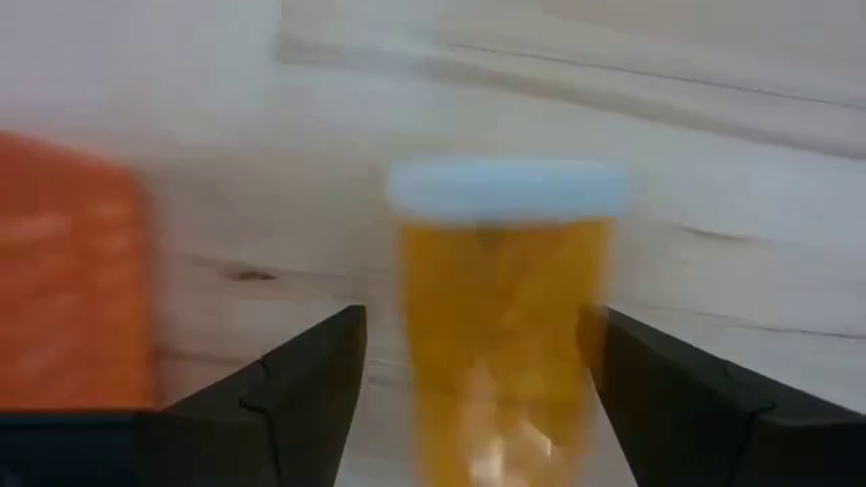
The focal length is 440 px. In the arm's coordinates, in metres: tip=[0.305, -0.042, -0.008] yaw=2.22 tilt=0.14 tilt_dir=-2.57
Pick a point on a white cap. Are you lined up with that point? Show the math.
White cap: at (464, 191)
Where the gripper would land: (475, 317)
Error right in the picture: about -0.003 m
Error up in the picture: about 0.032 m
Picture right, in the arm's axes = (cos(yaw), sin(yaw)) = (cos(2.22), sin(2.22)) = (-0.605, 0.797)
Picture up, in the arm's axes = (-sin(yaw), cos(yaw)) = (-0.797, -0.605)
Move = error right * picture right + error up * picture up = -0.003 * (-0.605, 0.797) + 0.032 * (-0.797, -0.605) = (-0.024, -0.022) m
Target = tip + move = (0.305, -0.042) + (-0.024, -0.022) = (0.281, -0.064) m
Distance to move = sqrt((-0.024)^2 + (-0.022)^2) = 0.033 m
Lined up (within 0.02 m)? 0.033 >= 0.02, so no
